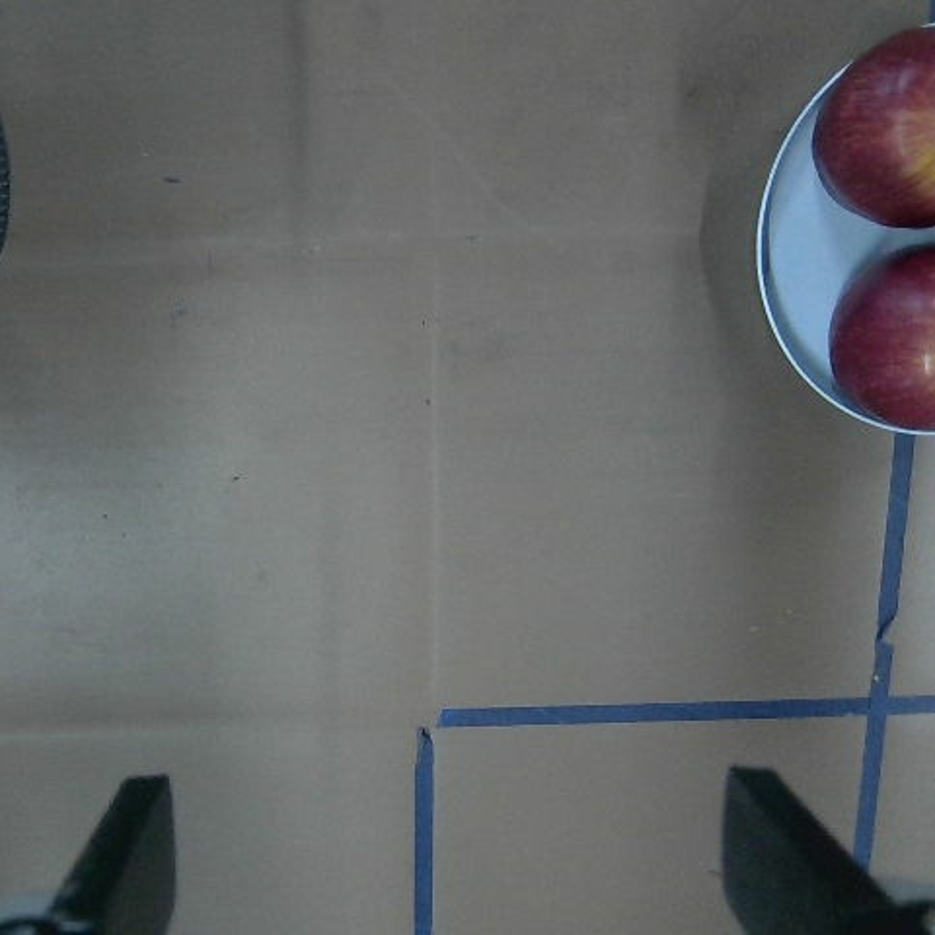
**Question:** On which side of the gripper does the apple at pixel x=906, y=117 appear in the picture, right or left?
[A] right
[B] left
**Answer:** A

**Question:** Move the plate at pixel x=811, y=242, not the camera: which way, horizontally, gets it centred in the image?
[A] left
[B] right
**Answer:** A

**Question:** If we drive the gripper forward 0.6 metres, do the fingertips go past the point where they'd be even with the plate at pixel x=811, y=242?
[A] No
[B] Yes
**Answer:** B

